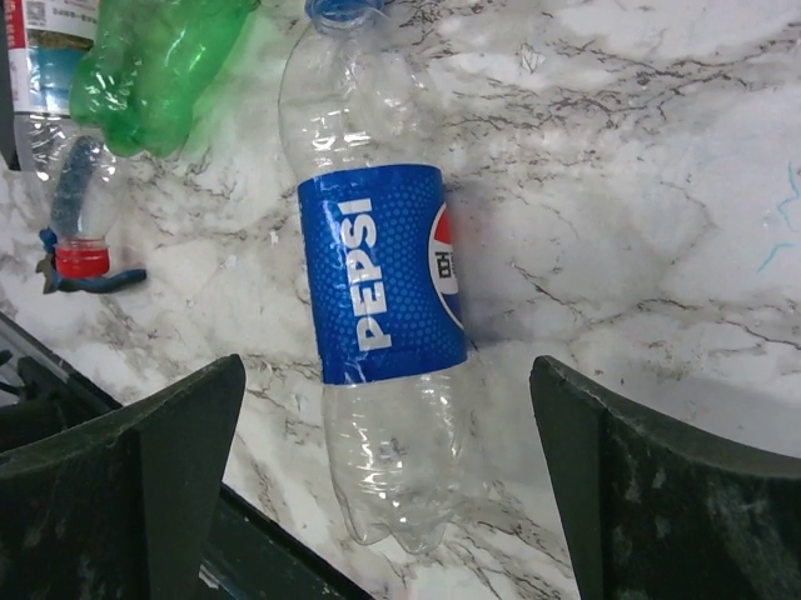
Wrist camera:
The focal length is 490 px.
In the camera view, which side of the green bottle at column 159, row 50, left or right, faces away from the gripper? Left.
To touch the red cap at column 76, row 261, would the camera have to travel farther than the blue-capped Pepsi bottle at column 402, row 394 is from it? Yes.
If this image were mirrored top-to-bottom, would the blue-capped Pepsi bottle at column 402, row 394 then be to the left or right of the red cap at column 76, row 261? Right.
Suppose a haze effect is added that grows stronger toward the bottom of the picture; which of the red cap at column 76, row 261 or the blue-capped Pepsi bottle at column 402, row 394 looks hazier? The blue-capped Pepsi bottle.
Suppose the picture is mirrored top-to-bottom. Is the blue-capped Pepsi bottle at column 402, row 394 then to the left or right of the green bottle at column 159, row 50? Right.
For the blue-capped Pepsi bottle at column 402, row 394 and the red cap at column 76, row 261 to be equally far from the camera by moving only the blue-capped Pepsi bottle at column 402, row 394, should the blue-capped Pepsi bottle at column 402, row 394 go toward the camera or away from the camera? Away from the camera.
